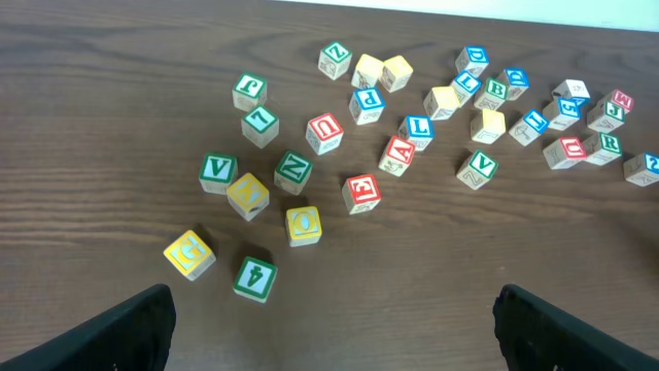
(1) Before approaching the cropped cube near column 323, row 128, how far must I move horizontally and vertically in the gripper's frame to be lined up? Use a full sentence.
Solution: The alignment correction needed for the cropped cube near column 323, row 128 in the end effector's frame is 0.9 centimetres left and 3.3 centimetres down.
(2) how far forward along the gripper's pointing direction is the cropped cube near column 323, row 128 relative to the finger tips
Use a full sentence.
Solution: In the pointing direction, the distance still to close between the jaws and the cropped cube near column 323, row 128 is 28.8 centimetres.
